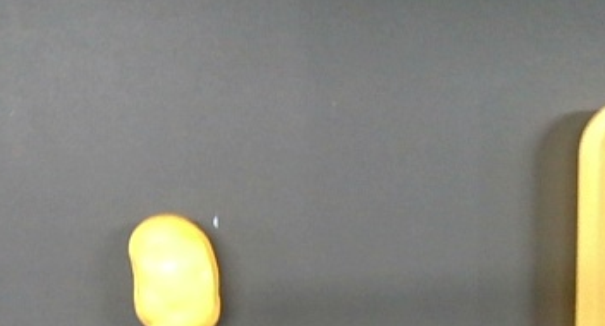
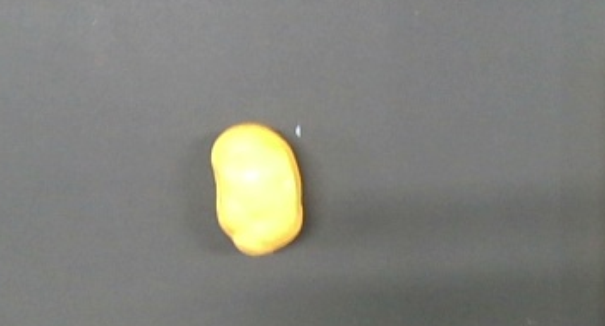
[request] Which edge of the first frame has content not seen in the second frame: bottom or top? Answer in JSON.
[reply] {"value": "top"}
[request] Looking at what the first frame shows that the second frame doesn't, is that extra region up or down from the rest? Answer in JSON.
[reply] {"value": "up"}
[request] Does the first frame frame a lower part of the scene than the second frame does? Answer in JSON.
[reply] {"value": "no"}
